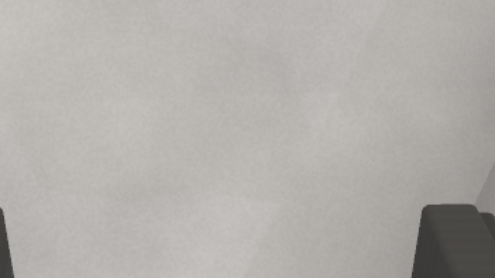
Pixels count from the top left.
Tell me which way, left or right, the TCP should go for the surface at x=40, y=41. Easy: left.
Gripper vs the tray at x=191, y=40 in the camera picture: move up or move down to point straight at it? Shift up.
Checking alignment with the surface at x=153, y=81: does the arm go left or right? The surface at x=153, y=81? left.
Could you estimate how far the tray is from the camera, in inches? 6 inches.
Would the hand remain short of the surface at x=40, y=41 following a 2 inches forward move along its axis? Nope
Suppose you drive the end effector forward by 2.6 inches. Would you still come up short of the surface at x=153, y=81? Nope
